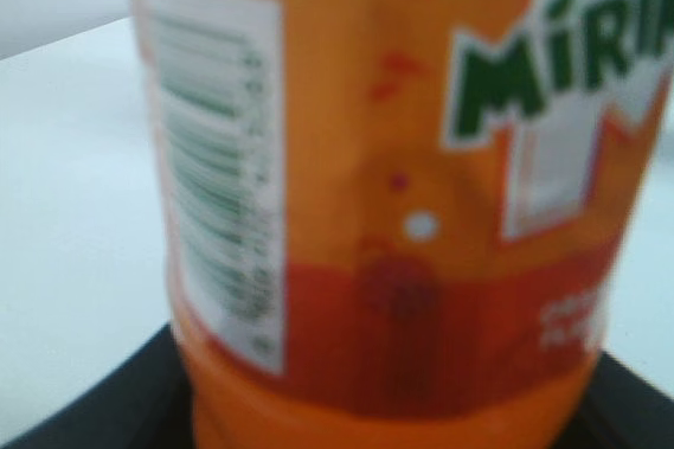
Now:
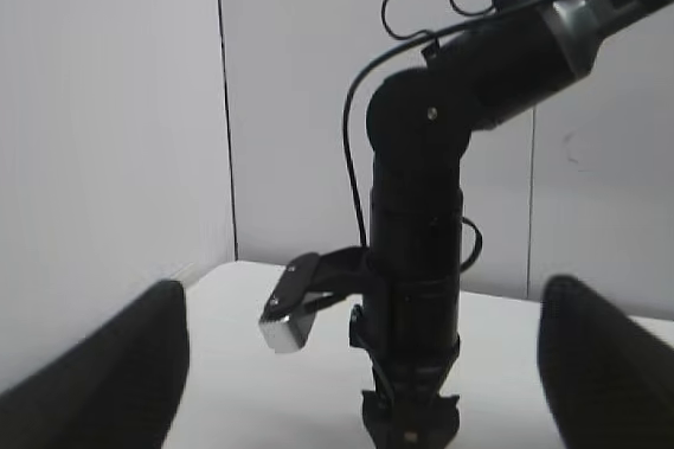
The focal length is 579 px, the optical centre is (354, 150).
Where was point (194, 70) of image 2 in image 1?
out of view
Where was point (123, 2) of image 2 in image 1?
out of view
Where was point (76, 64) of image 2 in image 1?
out of view
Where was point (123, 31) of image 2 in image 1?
out of view
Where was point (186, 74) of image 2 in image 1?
out of view
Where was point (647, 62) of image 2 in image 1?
out of view
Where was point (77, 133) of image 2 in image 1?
out of view
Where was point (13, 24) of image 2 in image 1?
out of view
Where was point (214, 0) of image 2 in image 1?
out of view
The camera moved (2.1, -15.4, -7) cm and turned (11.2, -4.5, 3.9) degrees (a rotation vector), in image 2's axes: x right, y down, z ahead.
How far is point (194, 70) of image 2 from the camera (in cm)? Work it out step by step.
Match in image 1: out of view, so can't triangulate
Depth by eye ~ 73.9 cm
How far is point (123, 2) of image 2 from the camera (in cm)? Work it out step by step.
Match in image 1: out of view, so can't triangulate
Depth by eye ~ 62.9 cm
